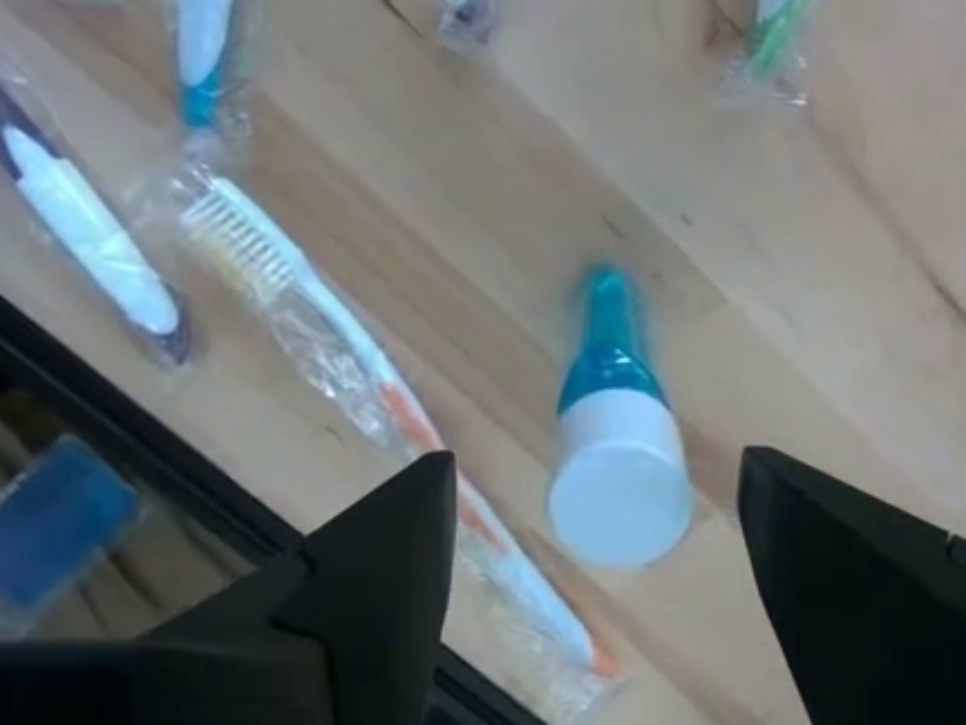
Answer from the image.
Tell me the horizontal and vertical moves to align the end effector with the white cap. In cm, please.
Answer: right by 0.1, down by 0.3
